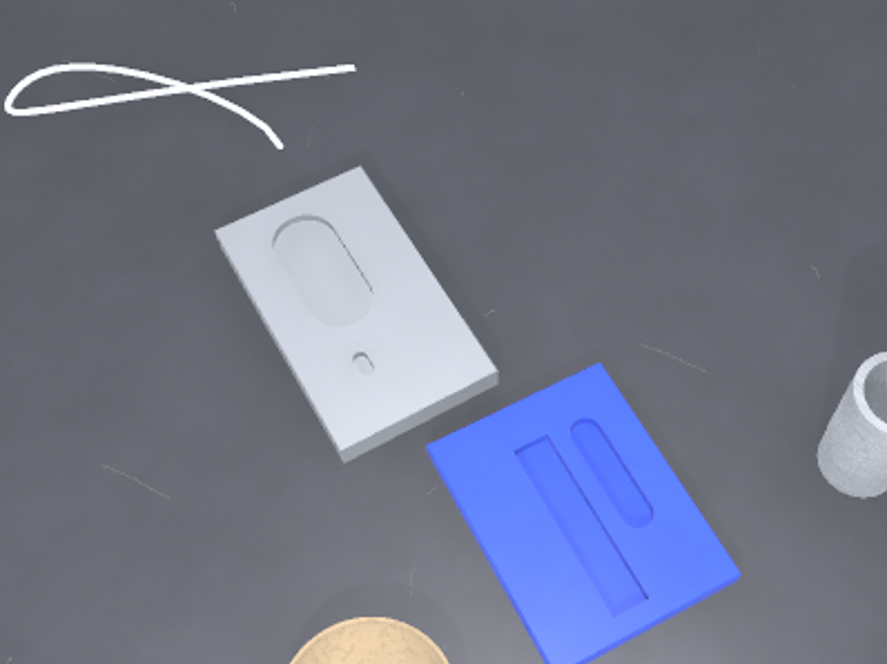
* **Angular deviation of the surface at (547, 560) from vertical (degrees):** 90 degrees
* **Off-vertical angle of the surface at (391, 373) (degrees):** 90 degrees
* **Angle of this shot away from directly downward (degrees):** 31 degrees
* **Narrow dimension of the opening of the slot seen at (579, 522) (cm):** 2 centimetres
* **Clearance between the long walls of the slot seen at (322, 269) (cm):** 3 centimetres
